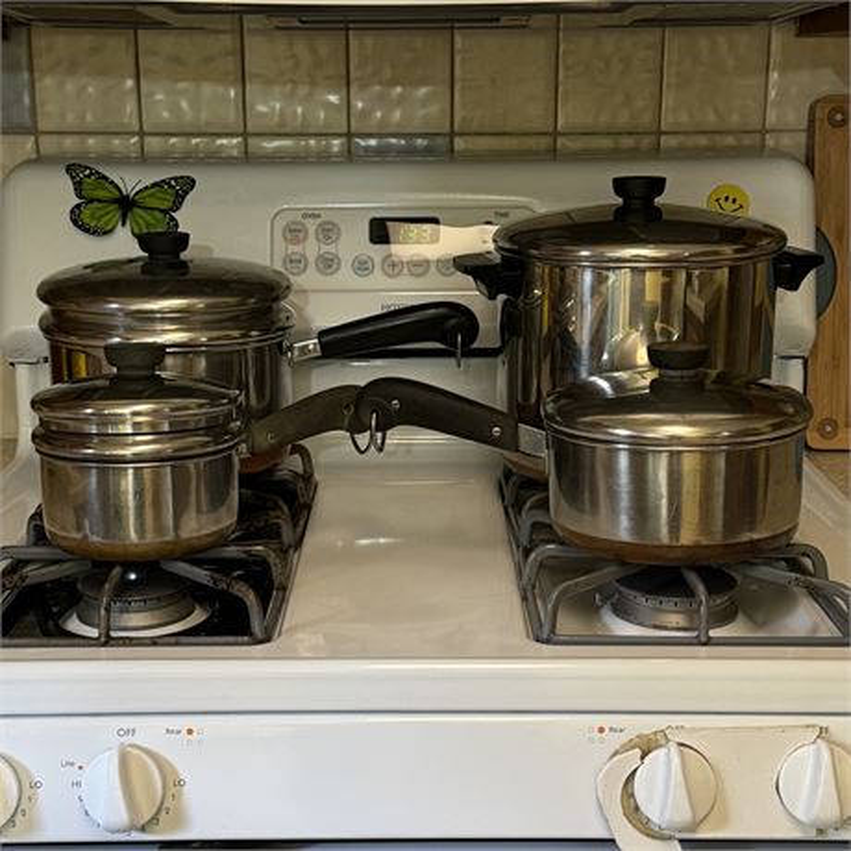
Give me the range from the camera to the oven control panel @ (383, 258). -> About 1.87 metres.
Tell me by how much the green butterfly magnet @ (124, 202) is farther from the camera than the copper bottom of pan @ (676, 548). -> About 0.41 metres.
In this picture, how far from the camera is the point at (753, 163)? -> About 1.88 metres.
